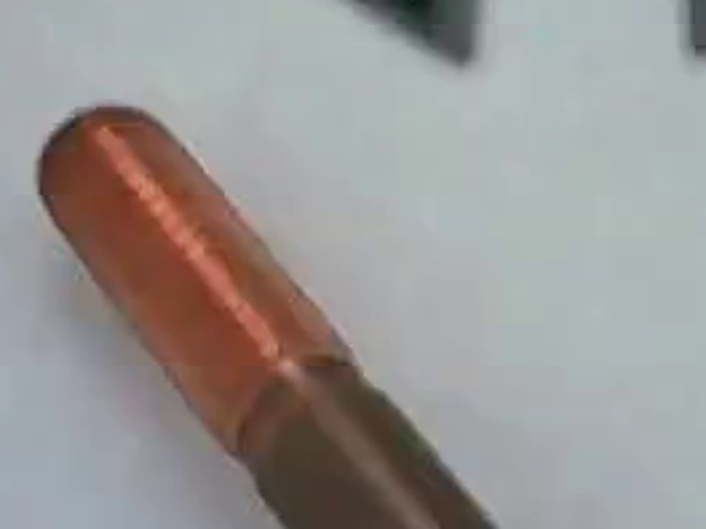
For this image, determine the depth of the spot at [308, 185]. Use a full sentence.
The spot at [308, 185] has a depth from the camera of 7 inches.
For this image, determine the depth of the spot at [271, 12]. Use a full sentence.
The spot at [271, 12] has a depth from the camera of 7 inches.
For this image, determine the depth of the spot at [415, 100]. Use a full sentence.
The spot at [415, 100] has a depth from the camera of 7 inches.
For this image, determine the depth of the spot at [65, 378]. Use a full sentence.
The spot at [65, 378] has a depth from the camera of 8 inches.
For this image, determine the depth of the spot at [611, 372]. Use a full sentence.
The spot at [611, 372] has a depth from the camera of 8 inches.
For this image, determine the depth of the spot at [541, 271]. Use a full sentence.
The spot at [541, 271] has a depth from the camera of 8 inches.
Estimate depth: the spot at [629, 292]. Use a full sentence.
The depth at the spot at [629, 292] is 8 inches.
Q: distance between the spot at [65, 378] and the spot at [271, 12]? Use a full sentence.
The spot at [65, 378] and the spot at [271, 12] are 3 inches apart.
